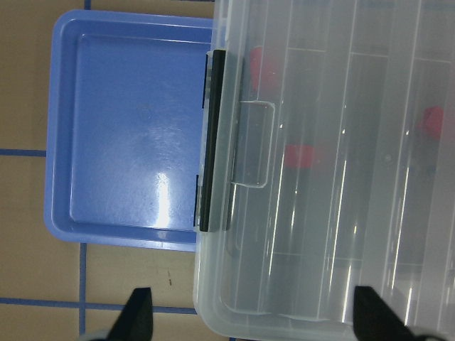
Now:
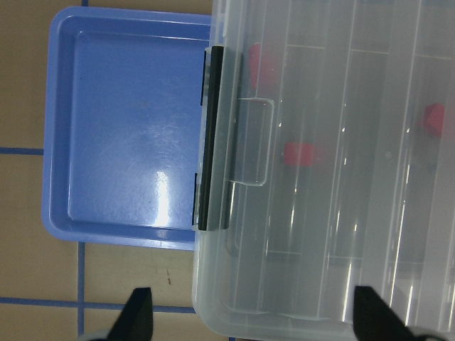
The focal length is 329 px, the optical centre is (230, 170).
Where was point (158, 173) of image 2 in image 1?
[160, 175]
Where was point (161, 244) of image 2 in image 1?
[162, 245]
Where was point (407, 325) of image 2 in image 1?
[406, 325]
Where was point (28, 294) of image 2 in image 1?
[30, 295]
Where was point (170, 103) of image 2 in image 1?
[172, 105]
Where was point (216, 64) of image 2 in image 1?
[218, 67]
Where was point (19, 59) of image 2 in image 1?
[22, 61]
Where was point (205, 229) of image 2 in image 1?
[206, 230]
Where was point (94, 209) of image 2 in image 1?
[96, 211]
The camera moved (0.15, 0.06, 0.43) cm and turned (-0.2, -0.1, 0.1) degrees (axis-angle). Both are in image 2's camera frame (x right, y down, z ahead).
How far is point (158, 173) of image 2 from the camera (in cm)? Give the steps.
Match in image 1: (160, 175)
Lens distortion: small
Without the rotation = (160, 175) rotated by (0.2, 0.1, -0.1) degrees = (161, 174)
Shift in x = 161 - 158 = 3 px, too small to triangulate
Estimated depth ≈ 49.7 cm
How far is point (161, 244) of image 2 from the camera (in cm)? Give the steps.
Match in image 1: (162, 245)
Lens distortion: small
Without the rotation = (162, 245) rotated by (0.2, 0.1, -0.1) degrees = (163, 244)
Shift in x = 163 - 161 = 2 px, too small to triangulate
Estimated depth ≈ 48.1 cm
